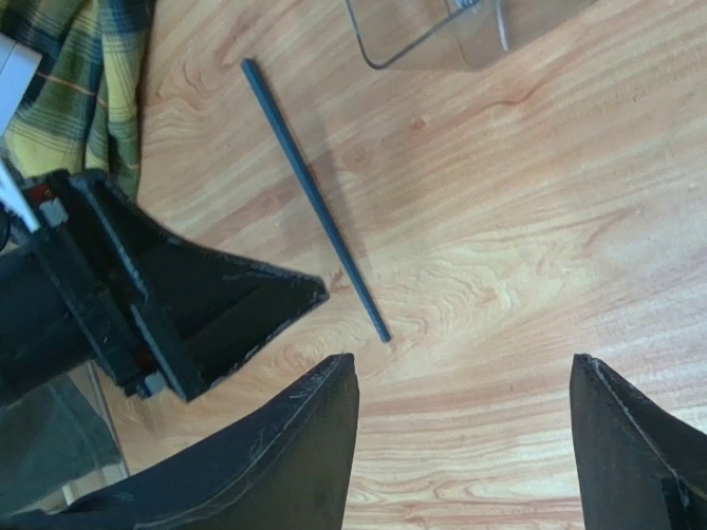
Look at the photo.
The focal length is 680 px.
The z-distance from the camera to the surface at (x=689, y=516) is 0.062 m.
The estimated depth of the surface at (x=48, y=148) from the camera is 0.543 m.
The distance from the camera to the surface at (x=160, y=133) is 0.519 m.
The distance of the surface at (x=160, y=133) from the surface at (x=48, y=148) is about 0.089 m.
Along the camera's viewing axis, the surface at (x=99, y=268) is 0.293 m out.
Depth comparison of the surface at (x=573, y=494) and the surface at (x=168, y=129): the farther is the surface at (x=168, y=129).
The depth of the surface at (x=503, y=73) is 0.293 m.
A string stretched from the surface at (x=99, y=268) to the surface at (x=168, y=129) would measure 0.238 m.
